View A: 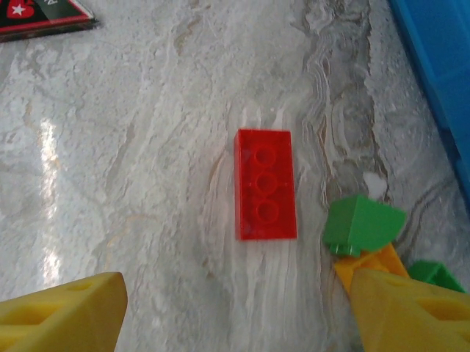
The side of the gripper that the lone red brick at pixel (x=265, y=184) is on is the right.
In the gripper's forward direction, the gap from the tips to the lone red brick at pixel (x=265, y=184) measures 77 millimeters.
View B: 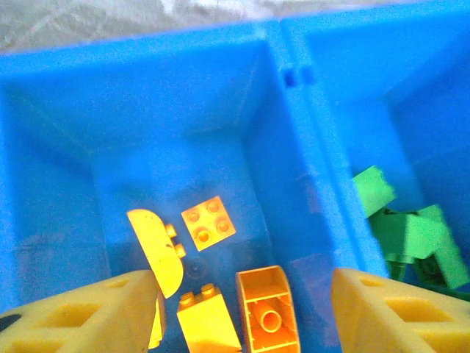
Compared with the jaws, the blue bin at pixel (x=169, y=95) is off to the left.
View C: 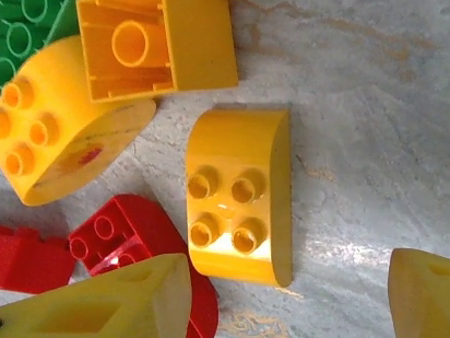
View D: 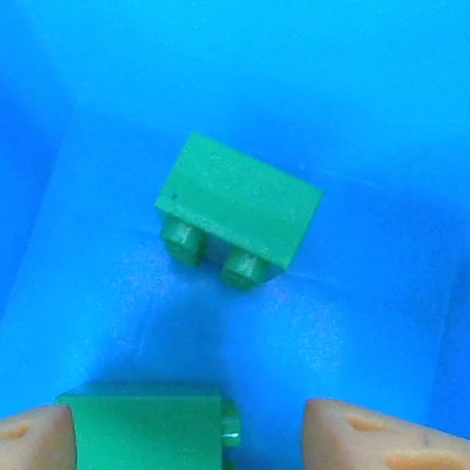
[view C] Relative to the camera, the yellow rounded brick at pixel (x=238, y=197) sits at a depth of 133 millimeters.
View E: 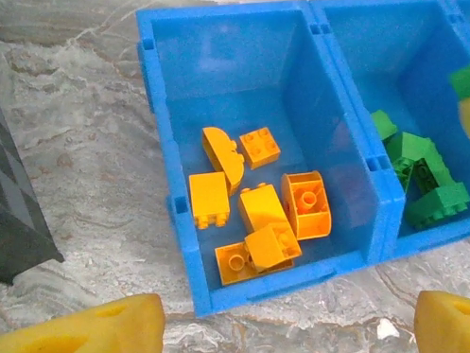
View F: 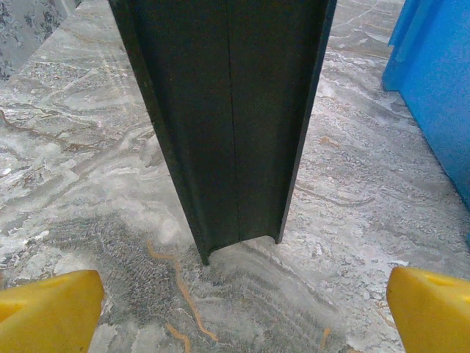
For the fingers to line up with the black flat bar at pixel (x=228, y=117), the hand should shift 4 millimeters left.
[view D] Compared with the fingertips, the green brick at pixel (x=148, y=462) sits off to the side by 9 millimeters left.
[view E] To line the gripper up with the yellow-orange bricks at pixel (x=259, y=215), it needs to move 24 millimeters left.
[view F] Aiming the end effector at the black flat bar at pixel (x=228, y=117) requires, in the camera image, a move up.
